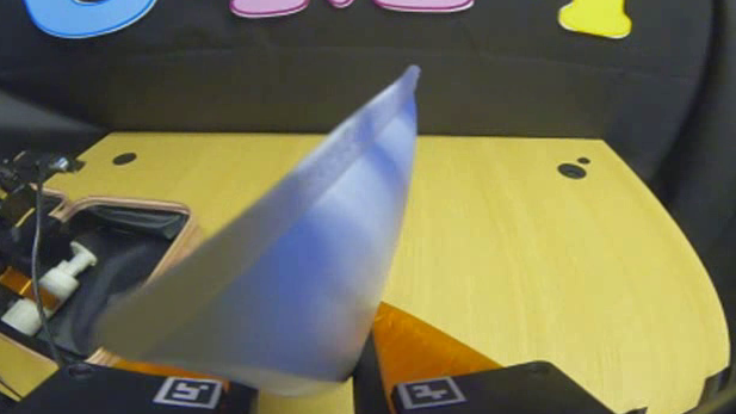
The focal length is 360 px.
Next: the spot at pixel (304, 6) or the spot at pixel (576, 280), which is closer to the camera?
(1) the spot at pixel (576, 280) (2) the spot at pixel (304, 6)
1
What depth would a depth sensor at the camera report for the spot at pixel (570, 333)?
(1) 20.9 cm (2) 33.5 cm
2
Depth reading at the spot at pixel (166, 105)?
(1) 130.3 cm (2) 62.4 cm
2
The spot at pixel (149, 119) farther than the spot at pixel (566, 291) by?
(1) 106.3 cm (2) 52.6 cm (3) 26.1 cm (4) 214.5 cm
3
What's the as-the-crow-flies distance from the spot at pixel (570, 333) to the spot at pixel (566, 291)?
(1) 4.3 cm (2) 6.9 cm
2
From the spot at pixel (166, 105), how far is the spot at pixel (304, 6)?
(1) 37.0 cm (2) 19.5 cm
1
